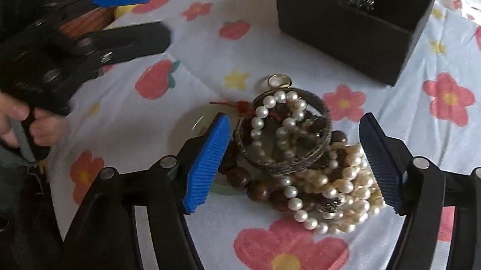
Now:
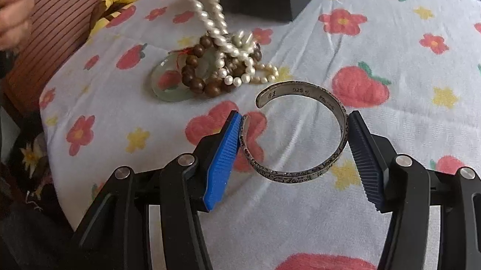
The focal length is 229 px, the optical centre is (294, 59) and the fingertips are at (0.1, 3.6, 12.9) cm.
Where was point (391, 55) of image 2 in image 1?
out of view
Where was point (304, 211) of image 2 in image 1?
out of view
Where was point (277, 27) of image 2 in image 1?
[371, 90]
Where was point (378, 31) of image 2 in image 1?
out of view
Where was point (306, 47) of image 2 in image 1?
[408, 140]
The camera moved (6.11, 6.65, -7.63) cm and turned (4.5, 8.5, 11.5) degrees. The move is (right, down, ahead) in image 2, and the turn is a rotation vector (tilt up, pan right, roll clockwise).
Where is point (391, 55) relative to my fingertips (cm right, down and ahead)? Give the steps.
Same point in image 1: out of view, so can't triangulate
Estimated depth: about 20.7 cm
Right of the camera: about 9.4 cm
Down from the camera: about -0.4 cm
From the fingertips = (right, down, depth) - fingertips = (9.4, -0.4, 20.7) - (0.1, 3.6, 12.9) = (9.3, -4.0, 7.8) cm
Between the fingers? no
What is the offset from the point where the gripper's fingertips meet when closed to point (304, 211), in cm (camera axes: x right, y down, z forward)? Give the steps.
Same point in image 1: out of view, so can't triangulate
Estimated depth: about 11.3 cm
Right of the camera: about 0.6 cm
Down from the camera: about 9.0 cm
From the fingertips = (right, down, depth) - fingertips = (0.6, 9.0, 11.3) - (0.1, 3.6, 12.9) = (0.5, 5.4, -1.6) cm
Between the fingers? no
